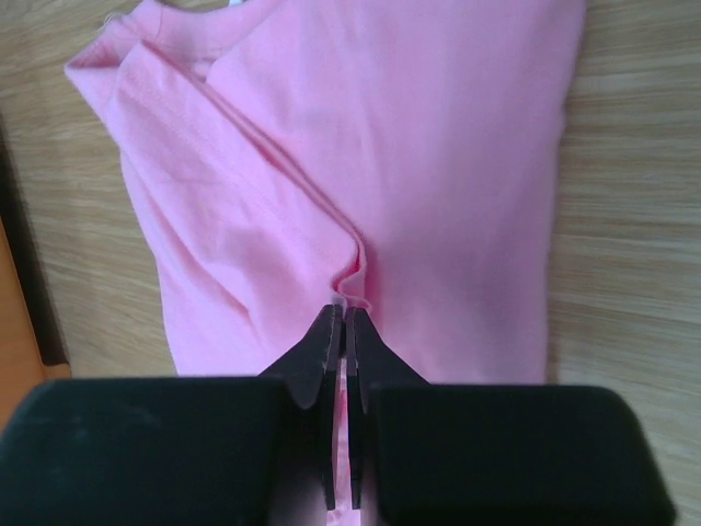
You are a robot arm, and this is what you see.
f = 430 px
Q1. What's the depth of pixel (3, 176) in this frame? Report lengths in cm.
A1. Somewhere near 35.3 cm.

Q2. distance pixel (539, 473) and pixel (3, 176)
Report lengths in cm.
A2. Around 45.1 cm, point to point.

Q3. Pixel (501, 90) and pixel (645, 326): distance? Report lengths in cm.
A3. Around 8.2 cm.

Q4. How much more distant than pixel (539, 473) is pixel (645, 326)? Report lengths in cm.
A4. That's about 9.4 cm.

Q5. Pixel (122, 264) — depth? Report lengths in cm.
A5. 28.3 cm from the camera.

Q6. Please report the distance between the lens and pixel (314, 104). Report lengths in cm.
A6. That's 16.4 cm.

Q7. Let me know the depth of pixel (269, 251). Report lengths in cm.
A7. About 19.0 cm from the camera.

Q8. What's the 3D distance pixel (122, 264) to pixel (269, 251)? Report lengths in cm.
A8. Around 14.9 cm, point to point.

